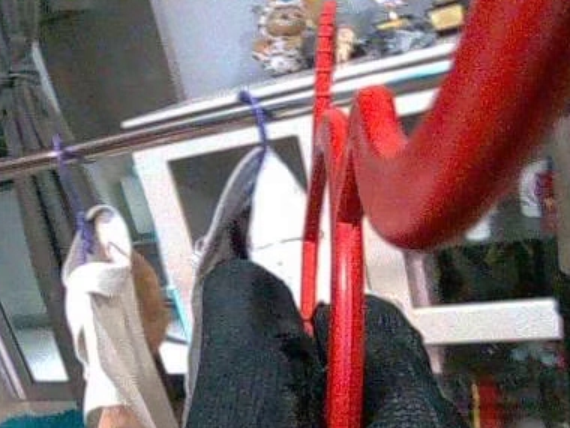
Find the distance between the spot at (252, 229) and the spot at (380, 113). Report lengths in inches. About 15.8 in apart.
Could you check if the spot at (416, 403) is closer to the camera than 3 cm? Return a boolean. False
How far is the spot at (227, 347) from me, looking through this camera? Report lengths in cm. Maybe 7.0 cm.
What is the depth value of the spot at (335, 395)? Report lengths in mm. 65 mm from the camera.
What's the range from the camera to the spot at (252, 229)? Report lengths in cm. About 46.6 cm.
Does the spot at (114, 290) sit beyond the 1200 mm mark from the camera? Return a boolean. False
